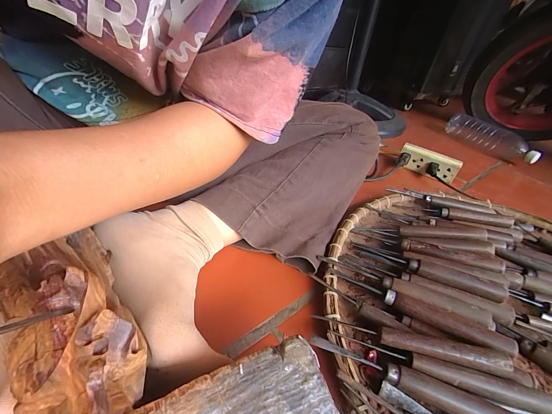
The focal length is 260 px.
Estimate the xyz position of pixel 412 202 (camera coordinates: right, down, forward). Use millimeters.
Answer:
(256, -9, 491)

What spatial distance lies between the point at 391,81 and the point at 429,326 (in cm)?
107.8

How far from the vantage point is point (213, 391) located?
0.153 metres

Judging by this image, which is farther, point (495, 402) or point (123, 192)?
point (495, 402)

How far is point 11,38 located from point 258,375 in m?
0.320

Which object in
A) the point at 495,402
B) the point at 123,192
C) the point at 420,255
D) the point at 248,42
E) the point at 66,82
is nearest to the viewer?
the point at 123,192

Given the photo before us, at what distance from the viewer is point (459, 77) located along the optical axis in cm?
107.6

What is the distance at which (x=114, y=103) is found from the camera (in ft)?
0.871

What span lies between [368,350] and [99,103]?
1.178 feet

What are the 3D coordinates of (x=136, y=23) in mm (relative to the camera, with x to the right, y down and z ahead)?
(-88, -116, 165)

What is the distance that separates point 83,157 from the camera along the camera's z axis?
0.414ft

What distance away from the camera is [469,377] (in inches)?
8.73

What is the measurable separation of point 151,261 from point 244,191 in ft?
0.456

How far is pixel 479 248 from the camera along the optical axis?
36.0cm

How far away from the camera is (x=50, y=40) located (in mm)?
224

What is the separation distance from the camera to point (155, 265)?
0.778 ft

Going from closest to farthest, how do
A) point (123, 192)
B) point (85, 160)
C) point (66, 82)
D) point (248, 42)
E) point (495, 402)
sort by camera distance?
point (85, 160) < point (123, 192) < point (248, 42) < point (495, 402) < point (66, 82)

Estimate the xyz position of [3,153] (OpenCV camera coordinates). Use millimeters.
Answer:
(-106, -21, 101)

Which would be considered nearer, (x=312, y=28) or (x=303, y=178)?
(x=312, y=28)

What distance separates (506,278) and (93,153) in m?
0.432

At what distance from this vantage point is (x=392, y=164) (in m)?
0.646

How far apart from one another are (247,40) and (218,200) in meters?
0.184
